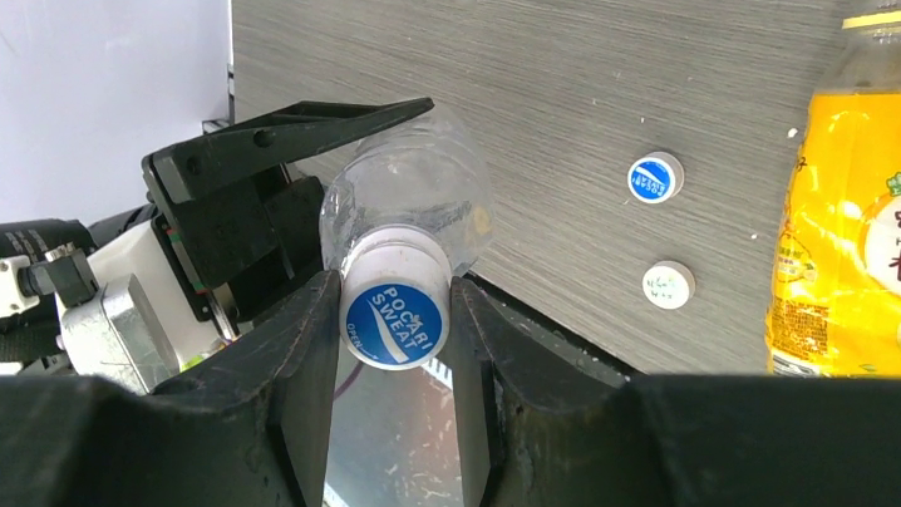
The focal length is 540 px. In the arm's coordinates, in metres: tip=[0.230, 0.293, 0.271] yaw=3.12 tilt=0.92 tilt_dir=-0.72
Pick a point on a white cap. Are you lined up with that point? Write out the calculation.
White cap: pixel (397, 267)
Spot straight below the gripper: (711, 152)
Offset right in the image: about 0.008 m (measured in the arm's xy plane; from this camera angle, the point appears left of the landing spot)
Offset up in the image: about 0.010 m (measured in the arm's xy plane; from this camera angle, the point appears below the landing spot)
Image right, in the arm's axes = (cos(yaw), sin(yaw)) = (cos(3.12), sin(3.12)) = (-1.000, 0.022)
Image up, in the arm's axes = (-sin(yaw), cos(yaw)) = (-0.022, -1.000)
Move = offset right * image right + offset up * image up = 0.008 * (-1.000, 0.022) + 0.010 * (-0.022, -1.000) = (-0.008, -0.010) m
Goal = tip + move = (0.230, 0.293) + (-0.008, -0.010) = (0.222, 0.283) m
Distance to move = sqrt((-0.008)^2 + (-0.010)^2) = 0.013 m
Lined up (within 0.02 m)? 0.013 < 0.02, so yes
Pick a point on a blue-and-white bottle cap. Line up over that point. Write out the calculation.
Blue-and-white bottle cap: pixel (655, 173)
Spot straight below the gripper: (711, 152)
Offset right in the image: about -0.025 m
Offset up in the image: about -0.016 m
Image right, in the arm's axes = (cos(yaw), sin(yaw)) = (cos(3.12), sin(3.12)) = (-1.000, 0.022)
Image up, in the arm's axes = (-sin(yaw), cos(yaw)) = (-0.022, -1.000)
Move = offset right * image right + offset up * image up = -0.025 * (-1.000, 0.022) + (-0.016) * (-0.022, -1.000) = (0.025, 0.015) m
Goal = tip + move = (0.230, 0.293) + (0.025, 0.015) = (0.255, 0.308) m
Distance to move = sqrt(0.025^2 + 0.015^2) = 0.029 m
Lined up before the move (within 0.02 m)? 0.029 >= 0.02, so no
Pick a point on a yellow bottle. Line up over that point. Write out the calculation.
Yellow bottle: pixel (851, 309)
Spot straight below the gripper: (711, 152)
Offset right in the image: about 0.086 m
Offset up in the image: about -0.052 m
Image right, in the arm's axes = (cos(yaw), sin(yaw)) = (cos(3.12), sin(3.12)) = (-1.000, 0.022)
Image up, in the arm's axes = (-sin(yaw), cos(yaw)) = (-0.022, -1.000)
Move = offset right * image right + offset up * image up = 0.086 * (-1.000, 0.022) + (-0.052) * (-0.022, -1.000) = (-0.085, 0.054) m
Goal = tip + move = (0.230, 0.293) + (-0.085, 0.054) = (0.145, 0.347) m
Distance to move = sqrt((-0.085)^2 + 0.054^2) = 0.101 m
Lined up before the move (within 0.02 m)? 0.101 >= 0.02, so no
